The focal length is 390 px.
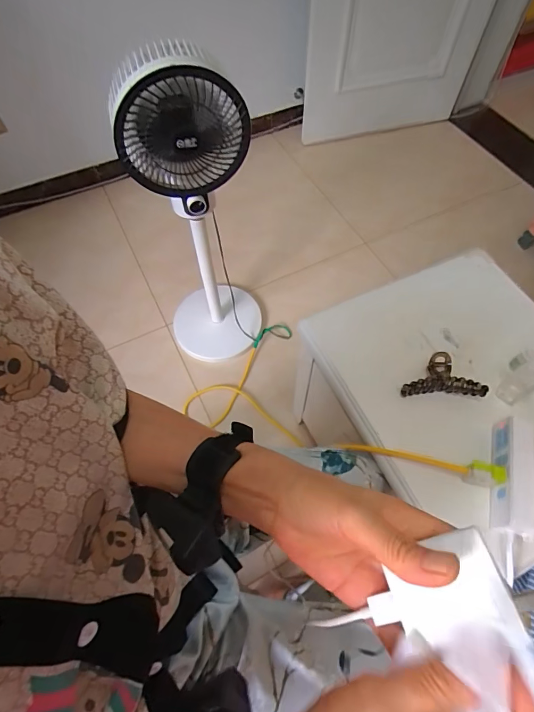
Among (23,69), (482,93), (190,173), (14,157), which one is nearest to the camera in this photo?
(190,173)

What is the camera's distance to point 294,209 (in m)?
1.428

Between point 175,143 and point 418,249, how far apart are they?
101.2cm

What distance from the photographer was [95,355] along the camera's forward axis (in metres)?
0.316

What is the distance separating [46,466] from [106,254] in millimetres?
1279

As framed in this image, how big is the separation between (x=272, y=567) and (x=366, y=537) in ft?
2.488

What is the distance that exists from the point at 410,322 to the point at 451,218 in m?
0.924

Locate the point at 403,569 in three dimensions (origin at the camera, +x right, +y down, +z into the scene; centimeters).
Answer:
(7.0, 11.0, 19.8)

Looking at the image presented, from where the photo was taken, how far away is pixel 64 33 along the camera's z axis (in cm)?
114.7

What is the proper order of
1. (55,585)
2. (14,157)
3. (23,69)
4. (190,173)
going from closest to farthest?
(55,585), (190,173), (23,69), (14,157)

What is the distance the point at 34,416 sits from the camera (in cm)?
25.9

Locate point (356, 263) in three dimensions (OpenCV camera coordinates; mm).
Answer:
(320, -331, 1376)

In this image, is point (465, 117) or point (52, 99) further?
point (465, 117)

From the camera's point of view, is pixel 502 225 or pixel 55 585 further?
pixel 502 225

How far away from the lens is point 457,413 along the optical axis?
2.087ft

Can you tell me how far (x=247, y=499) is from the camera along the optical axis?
0.910ft

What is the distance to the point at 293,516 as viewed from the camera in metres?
0.251

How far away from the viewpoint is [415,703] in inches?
6.88

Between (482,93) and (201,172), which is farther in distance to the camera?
(482,93)

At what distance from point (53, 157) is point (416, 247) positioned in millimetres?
1340

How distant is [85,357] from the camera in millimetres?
314

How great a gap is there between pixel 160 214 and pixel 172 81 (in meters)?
0.936

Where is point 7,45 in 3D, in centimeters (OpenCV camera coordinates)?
(-78.9, -94.5, 117.3)
